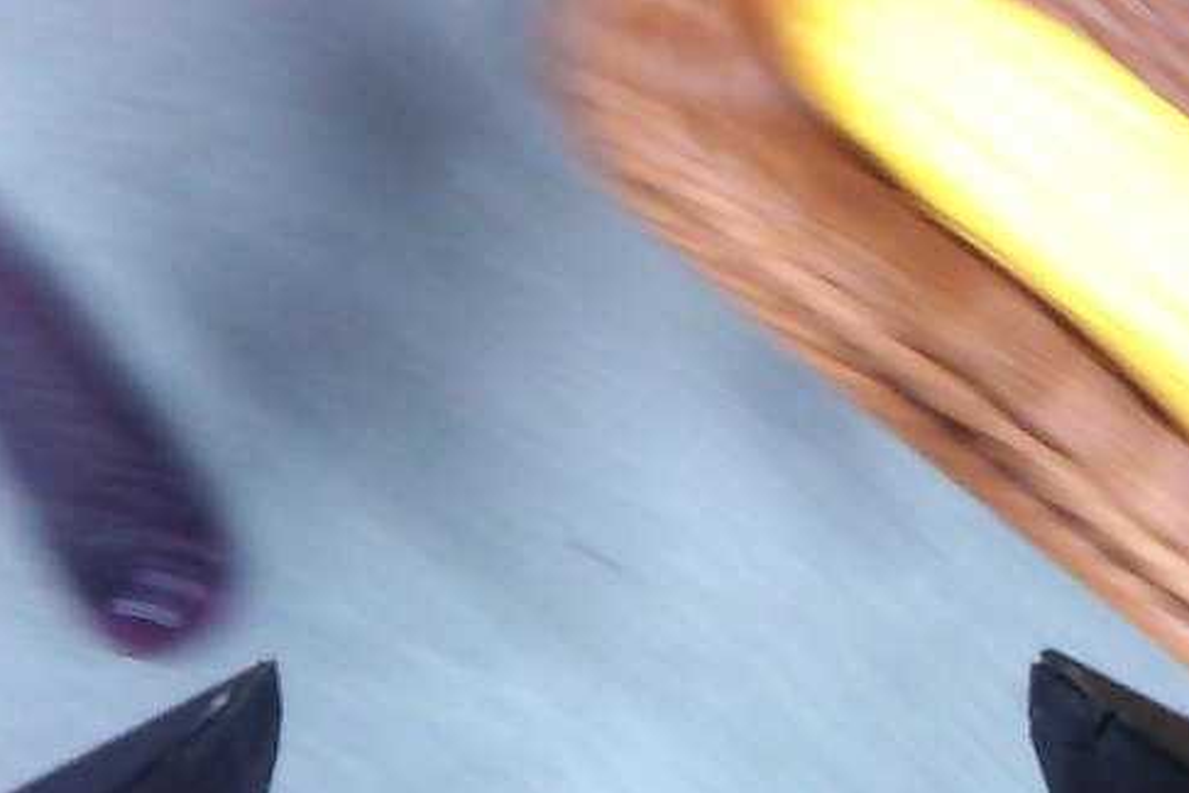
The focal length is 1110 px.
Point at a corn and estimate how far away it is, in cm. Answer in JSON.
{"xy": [1107, 223], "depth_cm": 20.9}
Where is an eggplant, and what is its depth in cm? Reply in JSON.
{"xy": [67, 444], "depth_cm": 26.8}
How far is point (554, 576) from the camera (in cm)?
30.1
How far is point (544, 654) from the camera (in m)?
0.30
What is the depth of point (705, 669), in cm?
29.7
